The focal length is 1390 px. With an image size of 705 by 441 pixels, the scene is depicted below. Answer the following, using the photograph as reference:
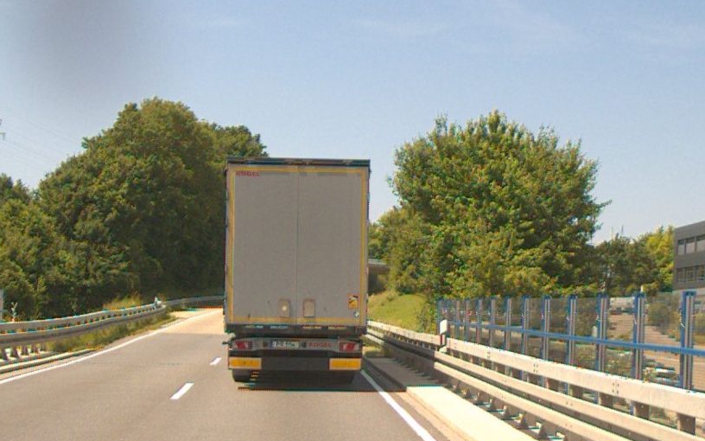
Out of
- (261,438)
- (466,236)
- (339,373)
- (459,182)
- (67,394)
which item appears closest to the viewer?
(261,438)

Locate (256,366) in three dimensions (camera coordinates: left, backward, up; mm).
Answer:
(1674, -24209, -2420)

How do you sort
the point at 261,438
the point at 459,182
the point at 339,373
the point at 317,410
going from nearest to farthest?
the point at 261,438 → the point at 317,410 → the point at 339,373 → the point at 459,182

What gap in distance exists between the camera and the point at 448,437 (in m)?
16.2

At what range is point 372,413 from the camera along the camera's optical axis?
19.7 metres

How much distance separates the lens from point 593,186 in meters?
60.6

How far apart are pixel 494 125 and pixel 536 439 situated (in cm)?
4250

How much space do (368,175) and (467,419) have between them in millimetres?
7569

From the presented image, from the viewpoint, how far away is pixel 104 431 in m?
16.6

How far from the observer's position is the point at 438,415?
19.6 m

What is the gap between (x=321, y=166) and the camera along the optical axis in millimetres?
24389

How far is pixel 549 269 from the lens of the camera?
5491 cm

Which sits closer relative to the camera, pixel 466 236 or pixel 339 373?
pixel 339 373

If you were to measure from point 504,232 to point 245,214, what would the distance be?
99.0 feet

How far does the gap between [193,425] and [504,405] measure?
15.5 ft

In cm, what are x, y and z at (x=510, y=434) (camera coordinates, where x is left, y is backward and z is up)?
(-179, -1576, -231)

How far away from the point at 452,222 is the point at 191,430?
1551 inches

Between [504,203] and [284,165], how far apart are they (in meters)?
31.3

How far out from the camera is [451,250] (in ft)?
182

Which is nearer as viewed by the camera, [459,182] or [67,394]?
[67,394]

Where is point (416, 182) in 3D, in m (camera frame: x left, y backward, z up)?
(-2.59, -57.06, 1.49)

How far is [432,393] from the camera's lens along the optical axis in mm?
22763
